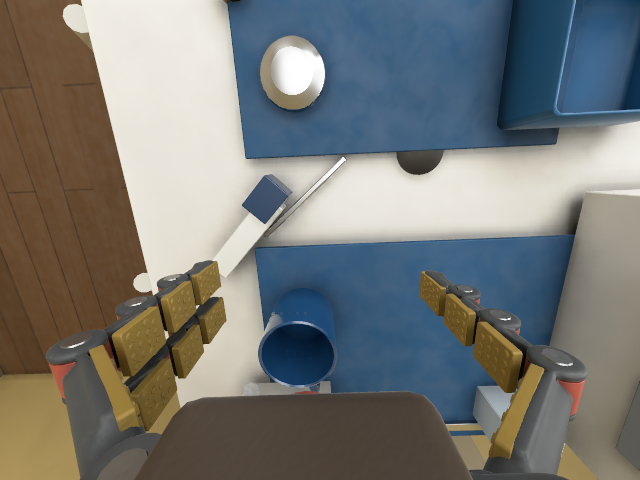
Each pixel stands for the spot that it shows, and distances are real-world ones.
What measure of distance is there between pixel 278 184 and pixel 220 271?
0.478 feet

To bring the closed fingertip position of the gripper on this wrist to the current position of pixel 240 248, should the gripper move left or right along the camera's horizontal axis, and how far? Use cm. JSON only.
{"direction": "left", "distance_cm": 10.7}

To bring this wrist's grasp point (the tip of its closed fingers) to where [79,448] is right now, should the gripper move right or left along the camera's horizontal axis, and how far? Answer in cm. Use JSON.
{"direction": "left", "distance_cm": 5.4}

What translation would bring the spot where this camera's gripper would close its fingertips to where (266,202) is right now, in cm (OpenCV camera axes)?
(-6.7, -7.9, 14.0)

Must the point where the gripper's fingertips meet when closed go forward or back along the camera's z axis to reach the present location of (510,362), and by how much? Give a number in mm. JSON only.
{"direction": "back", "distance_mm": 78}

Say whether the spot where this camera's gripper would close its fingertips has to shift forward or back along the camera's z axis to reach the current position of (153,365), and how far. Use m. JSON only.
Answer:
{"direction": "back", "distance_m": 0.060}

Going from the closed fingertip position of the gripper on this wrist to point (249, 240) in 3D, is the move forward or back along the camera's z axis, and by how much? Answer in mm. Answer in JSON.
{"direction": "forward", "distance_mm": 160}

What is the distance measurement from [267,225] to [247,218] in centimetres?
2.7

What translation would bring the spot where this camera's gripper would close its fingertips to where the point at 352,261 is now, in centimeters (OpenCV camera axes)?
(4.6, -0.1, 18.3)

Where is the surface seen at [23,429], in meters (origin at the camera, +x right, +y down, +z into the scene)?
(-1.365, 0.873, 1.130)

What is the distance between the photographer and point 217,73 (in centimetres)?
30.5

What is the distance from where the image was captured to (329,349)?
31.8 cm

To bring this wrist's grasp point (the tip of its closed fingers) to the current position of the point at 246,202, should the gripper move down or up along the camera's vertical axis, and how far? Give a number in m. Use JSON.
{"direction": "up", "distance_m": 0.079}

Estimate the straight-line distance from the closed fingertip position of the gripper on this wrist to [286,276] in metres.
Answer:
0.20

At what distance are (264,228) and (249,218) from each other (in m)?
0.02

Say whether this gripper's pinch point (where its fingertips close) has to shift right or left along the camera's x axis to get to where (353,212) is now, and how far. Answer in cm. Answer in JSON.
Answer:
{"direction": "right", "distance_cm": 4.7}

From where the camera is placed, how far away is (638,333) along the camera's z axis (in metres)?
0.27

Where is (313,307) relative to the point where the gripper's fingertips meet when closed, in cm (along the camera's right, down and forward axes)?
(-0.9, 5.3, 14.2)

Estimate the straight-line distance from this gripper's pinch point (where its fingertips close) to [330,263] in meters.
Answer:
0.18

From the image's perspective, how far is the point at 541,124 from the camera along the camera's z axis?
27.7cm
